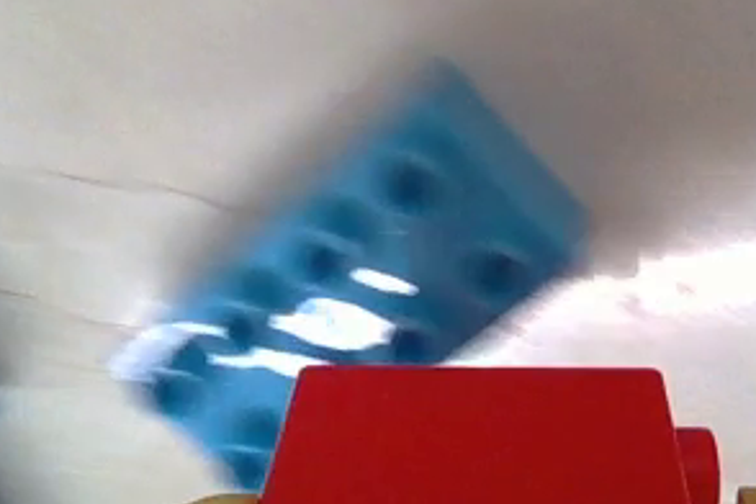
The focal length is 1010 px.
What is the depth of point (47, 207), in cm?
16.0
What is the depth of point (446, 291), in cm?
13.1
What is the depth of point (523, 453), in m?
0.084
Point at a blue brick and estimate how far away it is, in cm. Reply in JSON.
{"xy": [435, 225], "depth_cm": 12.8}
